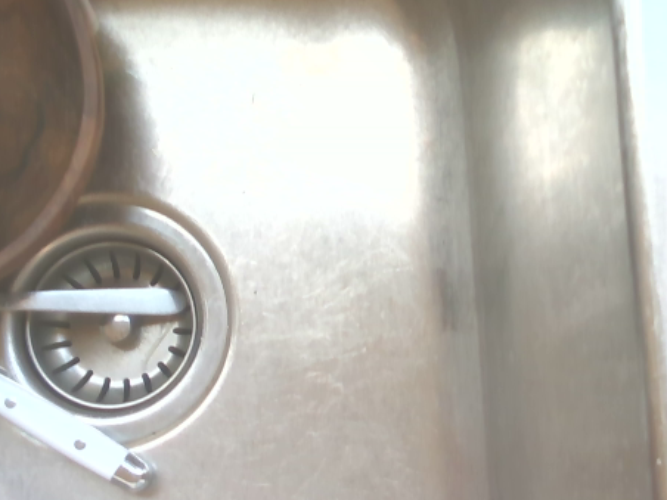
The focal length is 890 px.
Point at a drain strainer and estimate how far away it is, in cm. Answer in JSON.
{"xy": [117, 362], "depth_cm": 41.4}
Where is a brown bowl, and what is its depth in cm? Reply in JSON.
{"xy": [9, 5], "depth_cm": 39.5}
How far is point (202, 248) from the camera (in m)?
0.41
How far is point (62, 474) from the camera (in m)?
0.40
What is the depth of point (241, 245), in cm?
41.2
